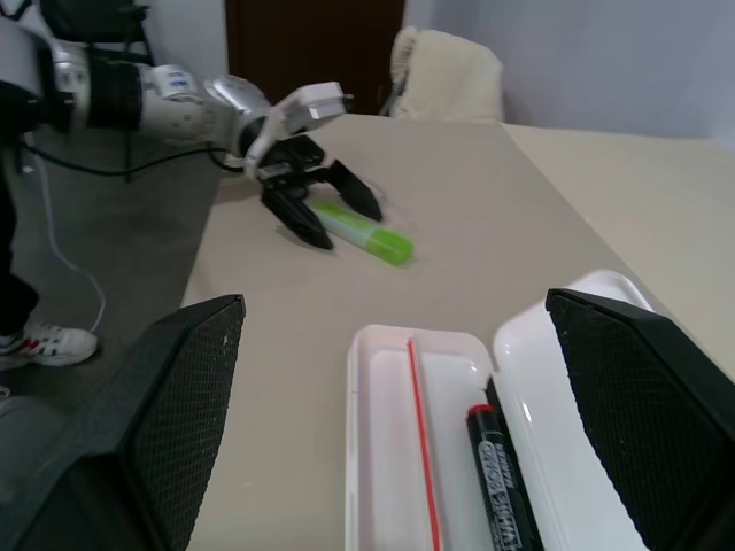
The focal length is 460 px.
The surface at (278, 225) — depth? Report lengths in m. A rough figure will do. Digits only. 0.41
Measure how far the surface at (677, 370) and the surface at (147, 378) are from each other. Report lengths in m. A rough figure will do. Digits only. 0.08
Distance of the surface at (184, 470) relative to the surface at (278, 225)? Report lengths in m. A rough figure will do. Digits only. 0.35
